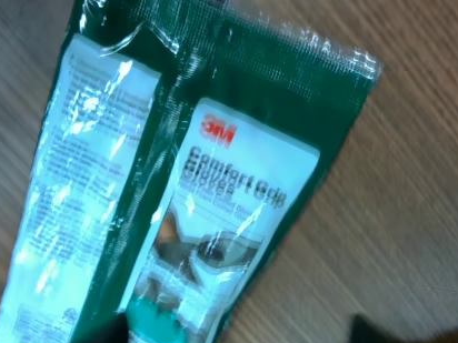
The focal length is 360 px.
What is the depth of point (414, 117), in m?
0.157
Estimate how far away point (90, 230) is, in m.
0.209
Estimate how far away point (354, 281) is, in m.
0.185
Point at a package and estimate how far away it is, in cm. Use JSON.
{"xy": [206, 100], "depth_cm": 17.4}
